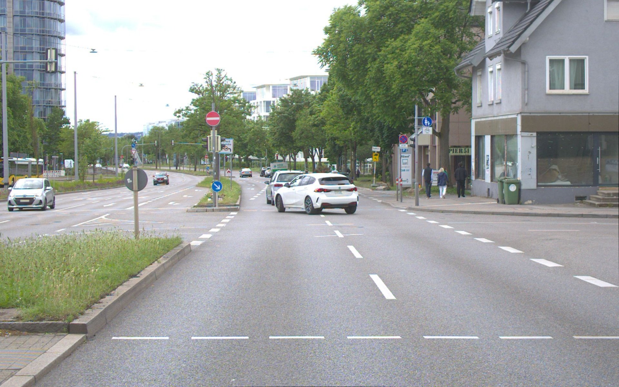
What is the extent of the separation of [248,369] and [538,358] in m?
2.43

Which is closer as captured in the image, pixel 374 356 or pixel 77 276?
pixel 374 356

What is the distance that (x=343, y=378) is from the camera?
27.0 ft

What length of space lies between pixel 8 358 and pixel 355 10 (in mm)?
53907

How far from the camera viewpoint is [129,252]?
54.4 feet

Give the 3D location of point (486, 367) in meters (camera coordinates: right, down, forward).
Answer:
(1.41, 1.39, 8.71)

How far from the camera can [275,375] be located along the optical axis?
8.34 metres

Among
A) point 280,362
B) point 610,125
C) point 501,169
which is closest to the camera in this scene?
point 280,362

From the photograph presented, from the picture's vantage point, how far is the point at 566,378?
27.1 ft

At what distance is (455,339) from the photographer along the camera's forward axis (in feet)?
33.5

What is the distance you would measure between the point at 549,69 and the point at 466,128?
3095 centimetres

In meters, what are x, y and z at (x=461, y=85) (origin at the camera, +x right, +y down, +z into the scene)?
(8.58, -5.74, 61.65)

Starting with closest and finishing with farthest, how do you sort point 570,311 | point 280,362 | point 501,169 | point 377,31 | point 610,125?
point 280,362
point 570,311
point 610,125
point 501,169
point 377,31

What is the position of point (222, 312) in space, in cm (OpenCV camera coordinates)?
(-91, 131, 1186)

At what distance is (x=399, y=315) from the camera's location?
11.7 meters

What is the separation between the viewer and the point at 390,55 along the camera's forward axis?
59743 millimetres

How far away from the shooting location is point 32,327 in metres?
9.83

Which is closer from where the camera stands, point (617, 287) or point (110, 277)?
point (110, 277)

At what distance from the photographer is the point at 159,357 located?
29.8 ft

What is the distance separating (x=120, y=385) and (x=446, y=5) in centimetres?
5341

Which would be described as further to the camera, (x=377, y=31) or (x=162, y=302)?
(x=377, y=31)

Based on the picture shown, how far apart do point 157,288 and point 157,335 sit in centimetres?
390

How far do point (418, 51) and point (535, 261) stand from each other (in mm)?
40077
